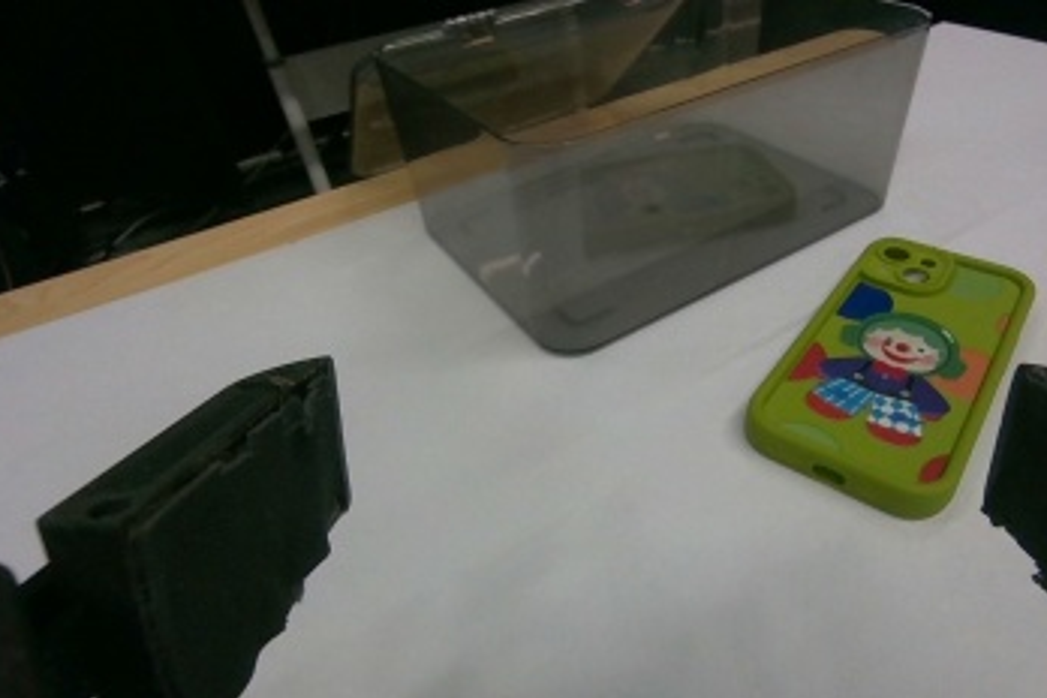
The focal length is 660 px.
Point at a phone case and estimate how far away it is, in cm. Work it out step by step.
Location: (874, 398)
Endpoints: (805, 331), (986, 405)
Size in the image = √((986 − 805)² + (405 − 331)²) = 196 px
Real size ≈ 7.2 cm
Depth = focal length × real size / size in the image = 660 × 7.2 / 196 = 24.2 cm
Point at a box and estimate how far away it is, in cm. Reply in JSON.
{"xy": [645, 139], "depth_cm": 24.1}
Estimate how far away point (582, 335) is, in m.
0.283
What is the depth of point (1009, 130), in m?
0.429
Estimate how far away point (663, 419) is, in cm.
25.9
